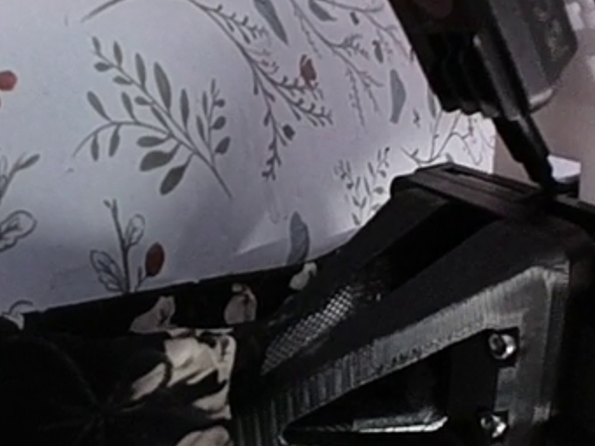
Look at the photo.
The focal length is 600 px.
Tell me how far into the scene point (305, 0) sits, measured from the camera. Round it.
8 in

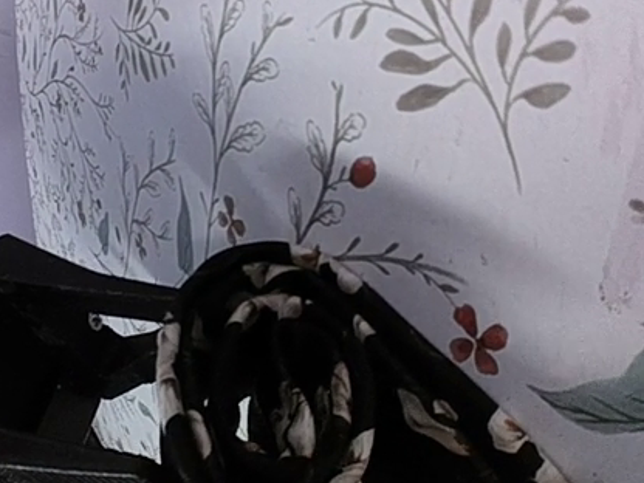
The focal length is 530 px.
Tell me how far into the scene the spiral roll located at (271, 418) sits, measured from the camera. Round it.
4 in

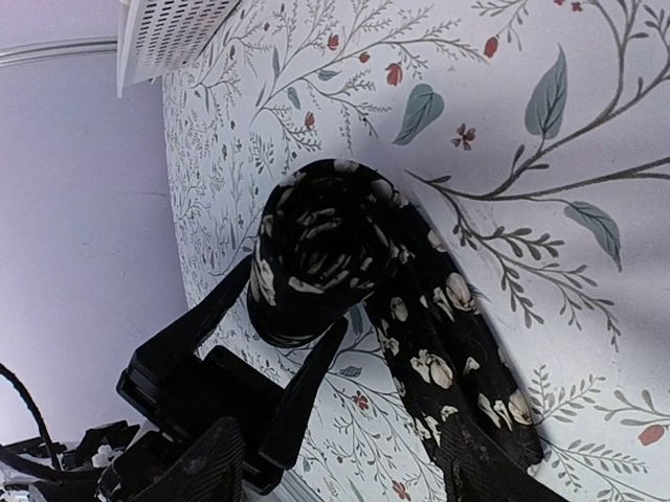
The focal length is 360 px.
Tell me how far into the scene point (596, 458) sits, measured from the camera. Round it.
4 in

